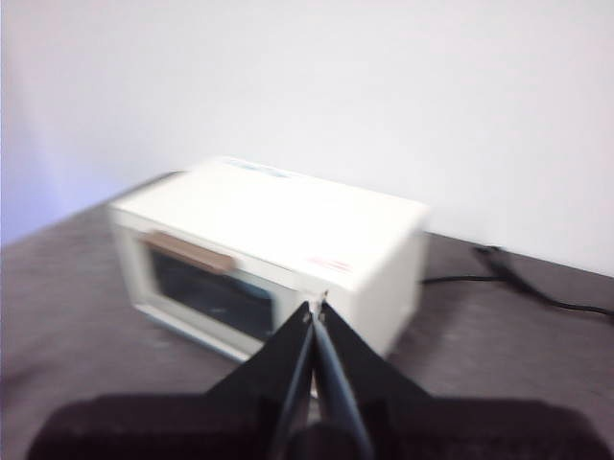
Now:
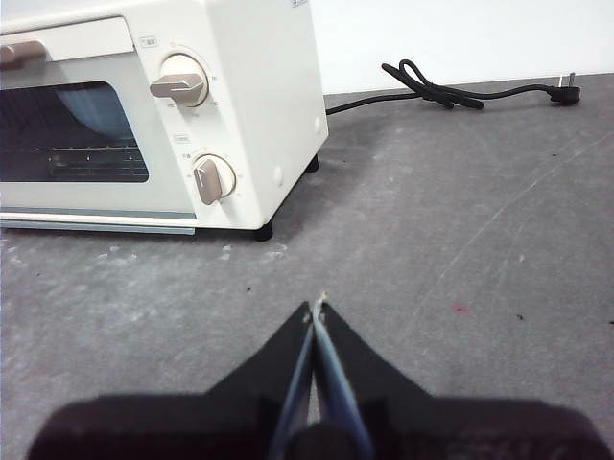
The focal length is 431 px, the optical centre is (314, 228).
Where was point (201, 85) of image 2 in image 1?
hidden
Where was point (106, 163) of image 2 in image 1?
[250, 324]
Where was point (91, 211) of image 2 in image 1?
[227, 341]
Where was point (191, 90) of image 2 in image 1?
hidden
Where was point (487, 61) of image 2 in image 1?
[571, 255]
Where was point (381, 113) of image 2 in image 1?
[463, 279]
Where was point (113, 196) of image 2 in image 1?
[247, 342]
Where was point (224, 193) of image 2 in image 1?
hidden
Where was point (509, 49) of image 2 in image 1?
[593, 253]
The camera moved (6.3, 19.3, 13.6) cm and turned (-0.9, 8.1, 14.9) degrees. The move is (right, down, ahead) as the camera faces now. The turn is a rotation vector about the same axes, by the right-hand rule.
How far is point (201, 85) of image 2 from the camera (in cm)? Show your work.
Same point in image 1: hidden, so can't triangulate
Estimated depth: about 29.9 cm
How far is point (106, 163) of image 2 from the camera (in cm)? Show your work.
Same point in image 1: (250, 324)
Lens distortion: small
Without the rotation = (250, 324) rotated by (0.9, -8.1, -14.9) degrees = (214, 341)
Shift in y = 341 - 163 = 178 px
Pixels from centre = 341 - 228 = 113 px
Depth = (focal length * move down - pixels from centre * move ahead) / shift = (431 * 19.3 - 113 * 13.6) / 178 = (8318.3 - 1536.8) / 178 = 6781.5 / 178 = 38.1 cm
